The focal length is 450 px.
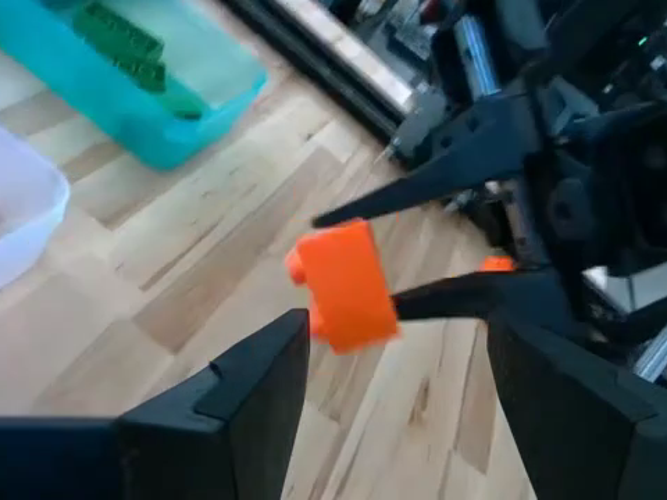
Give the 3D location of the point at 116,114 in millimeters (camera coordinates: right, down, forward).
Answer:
(-162, -101, 348)

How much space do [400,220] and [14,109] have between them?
0.352 meters

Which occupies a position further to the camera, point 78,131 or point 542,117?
point 78,131

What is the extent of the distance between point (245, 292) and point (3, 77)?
0.774 feet

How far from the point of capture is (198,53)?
440 mm

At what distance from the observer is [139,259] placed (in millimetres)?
325

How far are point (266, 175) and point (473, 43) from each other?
0.273 m

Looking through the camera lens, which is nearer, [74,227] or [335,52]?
[74,227]

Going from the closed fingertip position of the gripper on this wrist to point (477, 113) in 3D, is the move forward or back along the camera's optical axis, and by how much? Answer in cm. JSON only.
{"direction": "forward", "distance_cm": 6.6}

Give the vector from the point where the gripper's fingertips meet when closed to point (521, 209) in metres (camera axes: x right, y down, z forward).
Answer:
(0.061, -0.037, 0.076)

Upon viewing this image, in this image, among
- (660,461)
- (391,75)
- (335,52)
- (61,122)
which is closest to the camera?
(660,461)

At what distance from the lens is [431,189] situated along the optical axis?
0.174 m

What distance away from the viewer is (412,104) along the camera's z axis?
64.5 cm

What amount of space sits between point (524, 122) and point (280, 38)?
0.448 meters

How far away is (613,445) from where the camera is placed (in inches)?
2.41

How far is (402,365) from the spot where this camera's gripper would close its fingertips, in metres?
0.299

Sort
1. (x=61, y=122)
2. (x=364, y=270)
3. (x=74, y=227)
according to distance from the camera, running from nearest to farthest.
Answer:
(x=364, y=270)
(x=74, y=227)
(x=61, y=122)

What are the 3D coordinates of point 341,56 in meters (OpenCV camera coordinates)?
(0.011, -0.256, 0.595)

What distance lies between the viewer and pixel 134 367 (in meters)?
0.286

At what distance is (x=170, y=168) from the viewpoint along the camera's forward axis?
379 millimetres

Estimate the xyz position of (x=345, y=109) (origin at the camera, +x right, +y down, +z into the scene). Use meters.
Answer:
(0.016, -0.176, 0.562)

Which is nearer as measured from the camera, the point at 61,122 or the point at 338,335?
the point at 338,335

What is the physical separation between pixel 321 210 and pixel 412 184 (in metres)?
0.275

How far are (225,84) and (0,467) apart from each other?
1.509 feet

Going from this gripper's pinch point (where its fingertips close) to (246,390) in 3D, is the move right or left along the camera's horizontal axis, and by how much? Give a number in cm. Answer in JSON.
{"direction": "left", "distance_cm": 3.1}

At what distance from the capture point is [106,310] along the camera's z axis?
29.6 centimetres

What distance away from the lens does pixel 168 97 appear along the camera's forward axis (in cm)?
40.5
